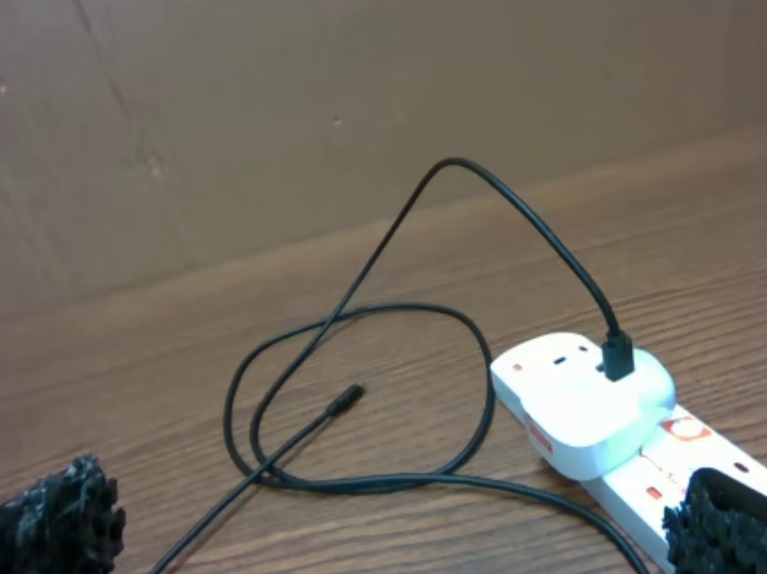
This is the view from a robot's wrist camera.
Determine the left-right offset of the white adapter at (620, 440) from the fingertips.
Right by 95 millimetres
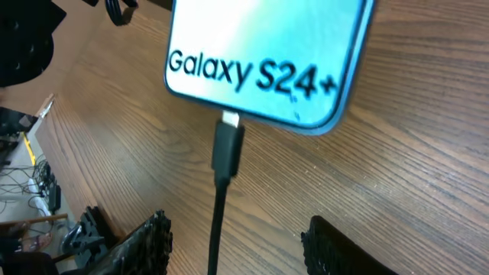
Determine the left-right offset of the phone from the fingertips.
Right by 7 millimetres
